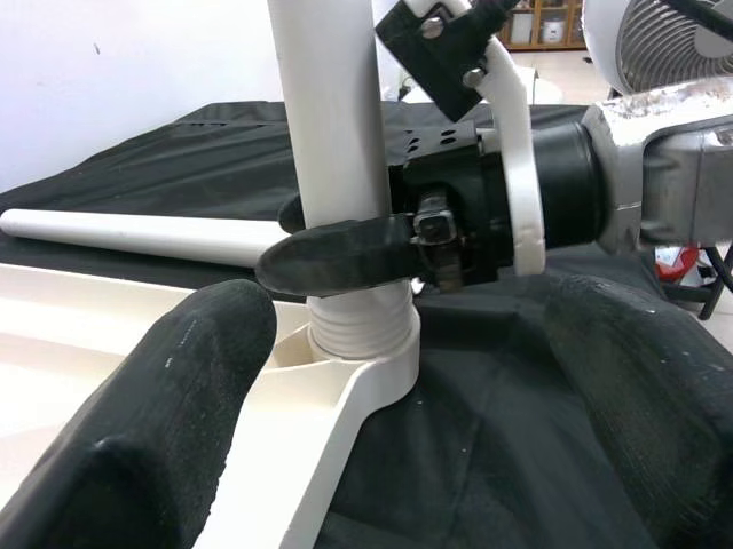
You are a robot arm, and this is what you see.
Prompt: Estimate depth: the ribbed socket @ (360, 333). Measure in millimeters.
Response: 208 millimeters

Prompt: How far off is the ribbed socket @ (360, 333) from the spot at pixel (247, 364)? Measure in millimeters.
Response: 124 millimeters

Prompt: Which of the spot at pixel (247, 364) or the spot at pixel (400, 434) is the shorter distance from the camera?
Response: the spot at pixel (247, 364)

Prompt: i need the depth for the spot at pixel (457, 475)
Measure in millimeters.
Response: 190 millimeters

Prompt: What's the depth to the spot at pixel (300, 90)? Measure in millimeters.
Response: 177 millimeters

